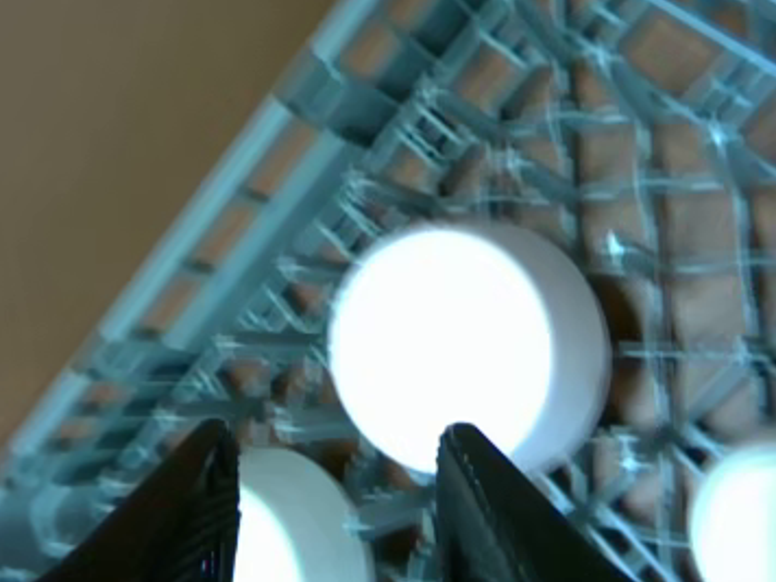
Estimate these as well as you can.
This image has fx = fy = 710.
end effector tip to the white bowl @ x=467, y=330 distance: 19.1 cm
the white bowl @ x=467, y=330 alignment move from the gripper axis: 5.1 cm to the right; 9.1 cm down
